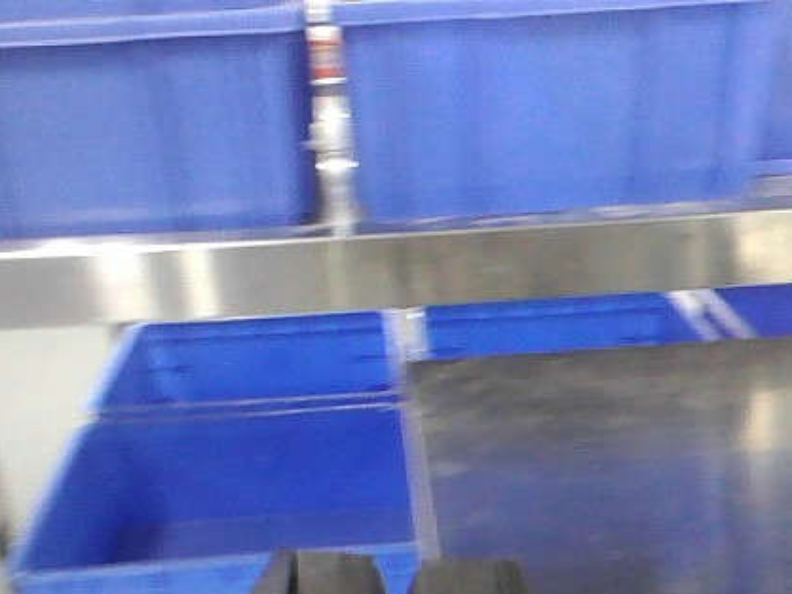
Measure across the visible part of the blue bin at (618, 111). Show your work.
Actual span ≈ 31.7 cm
Opposite edges: (352, 111), (762, 111)
Span in pixels = 762 - 352 = 410 px
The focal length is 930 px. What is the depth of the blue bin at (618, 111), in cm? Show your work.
Depth = focal length * actual span / span in pixels = 930 * 31.7 / 410 = 71.9 cm
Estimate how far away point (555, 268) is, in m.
0.72
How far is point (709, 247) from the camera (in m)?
0.71
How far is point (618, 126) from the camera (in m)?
0.73
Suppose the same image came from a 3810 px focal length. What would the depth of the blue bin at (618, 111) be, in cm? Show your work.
Depth = focal length * actual span / span in pixels = 3810 * 31.7 / 410 = 294.6 cm
